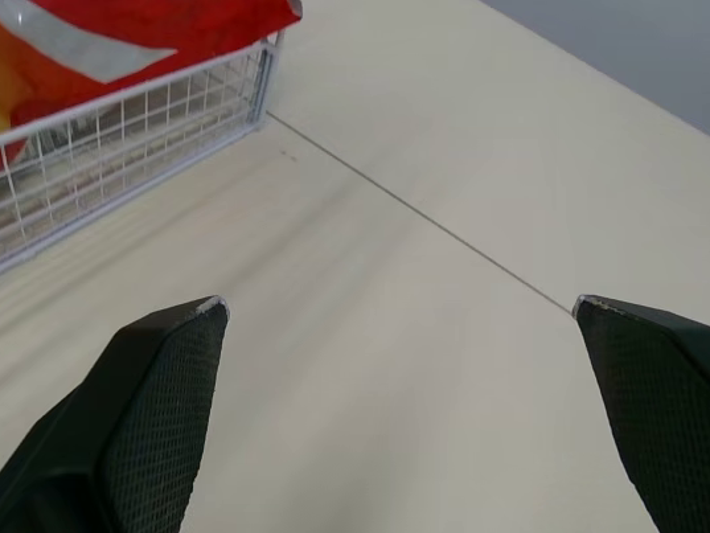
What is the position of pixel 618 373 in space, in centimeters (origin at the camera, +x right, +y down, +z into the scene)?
(4.5, 1.9, 8.8)

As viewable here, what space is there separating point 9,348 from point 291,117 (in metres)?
0.231

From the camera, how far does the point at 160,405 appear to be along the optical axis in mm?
70

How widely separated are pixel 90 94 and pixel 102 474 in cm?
22.0

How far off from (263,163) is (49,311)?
0.516ft

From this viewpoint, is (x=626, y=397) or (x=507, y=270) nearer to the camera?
(x=626, y=397)

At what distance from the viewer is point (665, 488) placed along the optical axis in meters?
0.074

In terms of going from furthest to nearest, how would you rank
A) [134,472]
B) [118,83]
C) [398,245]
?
[398,245]
[118,83]
[134,472]

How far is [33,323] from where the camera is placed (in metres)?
0.234

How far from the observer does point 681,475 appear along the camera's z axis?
7.0cm

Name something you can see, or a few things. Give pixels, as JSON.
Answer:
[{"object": "red bag", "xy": [114, 12]}]

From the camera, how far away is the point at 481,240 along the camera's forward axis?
34.8cm

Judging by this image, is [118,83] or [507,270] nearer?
[118,83]

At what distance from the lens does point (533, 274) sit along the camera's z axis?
1.112ft

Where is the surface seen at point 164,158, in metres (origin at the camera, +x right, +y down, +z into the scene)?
(-0.114, -0.065, 0.308)

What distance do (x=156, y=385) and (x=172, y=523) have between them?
0.072 feet

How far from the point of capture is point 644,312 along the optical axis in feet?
0.279

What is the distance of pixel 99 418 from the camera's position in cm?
6.1
